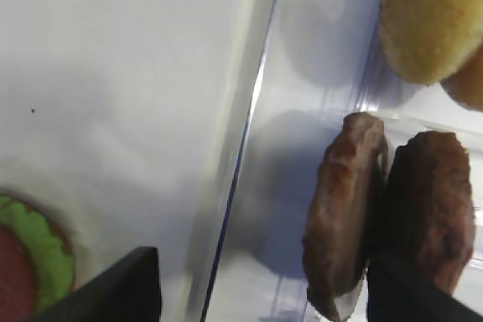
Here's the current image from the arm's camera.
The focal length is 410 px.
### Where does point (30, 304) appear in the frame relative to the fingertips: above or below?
Below.

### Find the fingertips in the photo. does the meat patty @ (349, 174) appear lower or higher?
Higher.

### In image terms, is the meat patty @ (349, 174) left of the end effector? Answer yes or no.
No.

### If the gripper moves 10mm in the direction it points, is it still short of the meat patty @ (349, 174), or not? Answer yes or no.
Yes.

